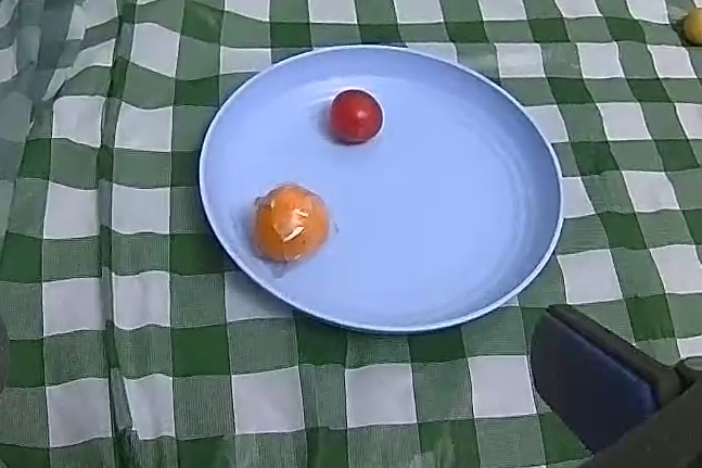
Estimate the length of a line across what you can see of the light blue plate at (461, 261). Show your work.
Real span ~ 19.6 cm
Opposite edges: (200, 190), (561, 190)
Span in pixels = 561 - 200 = 361 px
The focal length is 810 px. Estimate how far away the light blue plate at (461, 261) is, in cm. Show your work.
Depth = focal length * real span / span in pixels = 810 * 19.6 / 361 = 44.0 cm
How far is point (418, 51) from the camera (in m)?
0.488
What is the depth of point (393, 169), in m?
0.452
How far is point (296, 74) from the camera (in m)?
0.484
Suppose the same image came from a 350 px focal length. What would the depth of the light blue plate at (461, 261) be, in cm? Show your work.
Depth = focal length * real span / span in pixels = 350 * 19.6 / 361 = 19.0 cm
